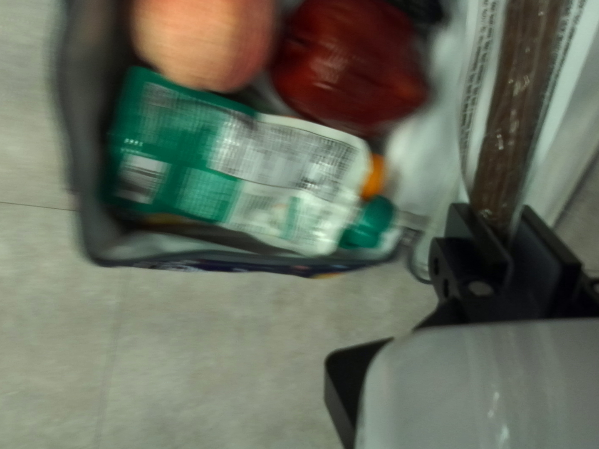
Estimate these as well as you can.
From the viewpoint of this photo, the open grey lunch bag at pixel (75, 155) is 18.3 cm away.
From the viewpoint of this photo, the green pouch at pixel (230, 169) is 23.1 cm away.
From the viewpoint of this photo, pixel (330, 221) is 25.9 cm away.
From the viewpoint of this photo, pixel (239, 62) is 19.9 cm away.
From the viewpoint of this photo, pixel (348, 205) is 25.6 cm away.
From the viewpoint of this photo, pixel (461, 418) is 6.7 cm away.
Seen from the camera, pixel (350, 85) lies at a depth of 21.8 cm.
